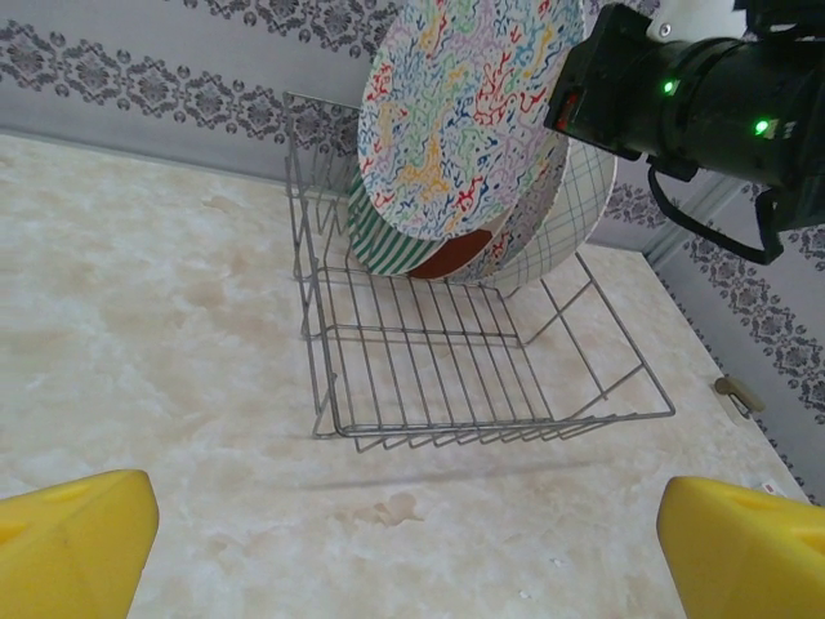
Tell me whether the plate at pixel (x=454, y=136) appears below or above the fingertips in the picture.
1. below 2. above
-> 2. above
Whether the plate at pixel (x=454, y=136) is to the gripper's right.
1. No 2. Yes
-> 2. Yes
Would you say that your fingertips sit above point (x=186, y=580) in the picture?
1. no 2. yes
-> 2. yes
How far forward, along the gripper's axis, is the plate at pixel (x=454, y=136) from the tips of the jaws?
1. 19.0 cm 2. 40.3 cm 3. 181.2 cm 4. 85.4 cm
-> 2. 40.3 cm
